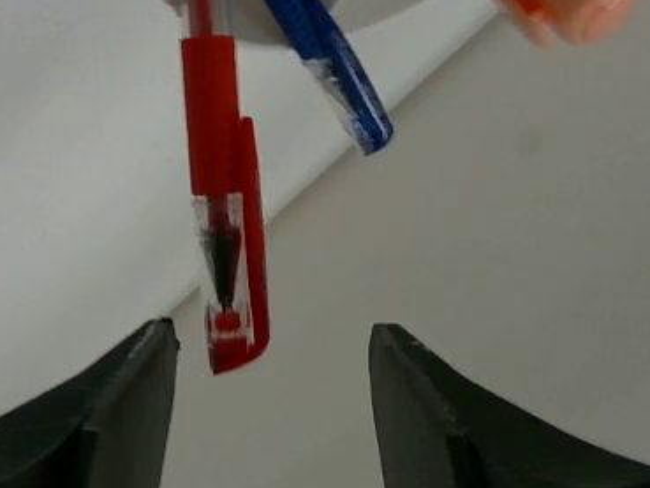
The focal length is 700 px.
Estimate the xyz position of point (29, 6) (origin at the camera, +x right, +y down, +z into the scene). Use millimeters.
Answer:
(-103, -83, 233)

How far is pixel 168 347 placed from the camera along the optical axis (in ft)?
0.453

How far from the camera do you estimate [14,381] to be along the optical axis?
1.935 ft

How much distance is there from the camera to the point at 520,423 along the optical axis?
8.9 cm

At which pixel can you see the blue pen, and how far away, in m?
[310, 43], 0.154 m

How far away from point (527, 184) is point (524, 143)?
0.100 feet

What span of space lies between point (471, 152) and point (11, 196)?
1.145ft

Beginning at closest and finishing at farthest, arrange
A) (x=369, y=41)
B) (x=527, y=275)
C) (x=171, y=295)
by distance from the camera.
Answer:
(x=369, y=41) → (x=527, y=275) → (x=171, y=295)

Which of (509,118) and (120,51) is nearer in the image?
(120,51)

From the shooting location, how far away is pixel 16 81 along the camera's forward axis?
10.33 inches

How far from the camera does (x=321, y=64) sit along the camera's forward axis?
0.513 ft

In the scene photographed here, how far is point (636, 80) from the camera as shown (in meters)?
0.489

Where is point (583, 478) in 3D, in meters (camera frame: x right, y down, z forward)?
(0.023, 0.021, 0.064)

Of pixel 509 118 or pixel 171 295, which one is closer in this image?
pixel 509 118

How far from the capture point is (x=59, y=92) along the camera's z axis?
28.4cm

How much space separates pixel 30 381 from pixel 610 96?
0.536 m

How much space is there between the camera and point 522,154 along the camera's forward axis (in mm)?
531

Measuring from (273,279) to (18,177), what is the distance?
13.90 inches
